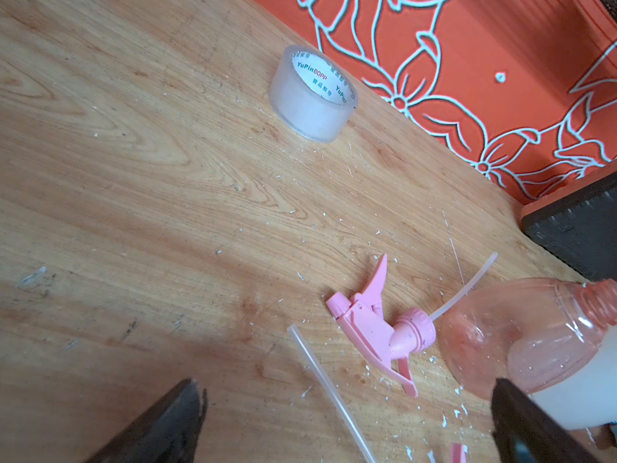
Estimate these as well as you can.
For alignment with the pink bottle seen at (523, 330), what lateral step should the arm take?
13.1 cm to the right, more or less.
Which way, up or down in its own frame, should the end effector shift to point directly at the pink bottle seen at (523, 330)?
Move down.
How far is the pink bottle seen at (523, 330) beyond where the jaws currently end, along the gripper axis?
Around 9.7 cm forward.
